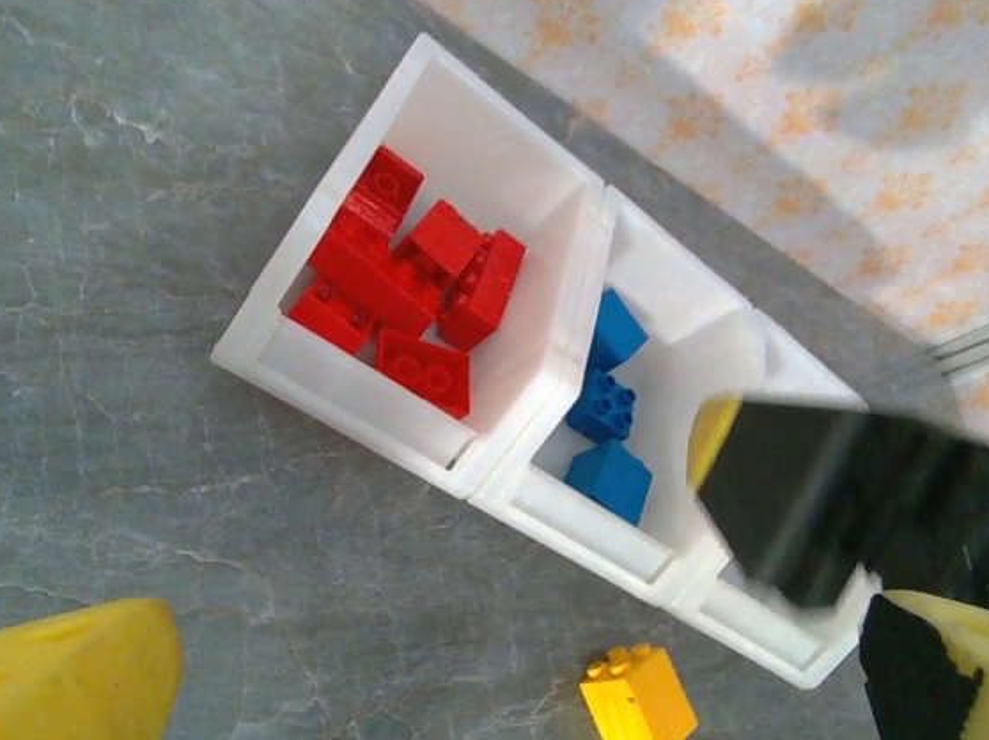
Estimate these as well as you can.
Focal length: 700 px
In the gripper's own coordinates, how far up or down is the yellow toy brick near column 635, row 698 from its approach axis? Down by 194 millimeters
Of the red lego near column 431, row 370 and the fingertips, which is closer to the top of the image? The red lego near column 431, row 370
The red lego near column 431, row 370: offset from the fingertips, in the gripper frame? Left by 40 millimeters, down by 68 millimeters and forward by 223 millimeters
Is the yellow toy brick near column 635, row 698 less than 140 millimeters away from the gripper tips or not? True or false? False
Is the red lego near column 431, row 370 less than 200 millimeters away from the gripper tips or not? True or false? False
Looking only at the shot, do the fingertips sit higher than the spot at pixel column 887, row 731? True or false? True
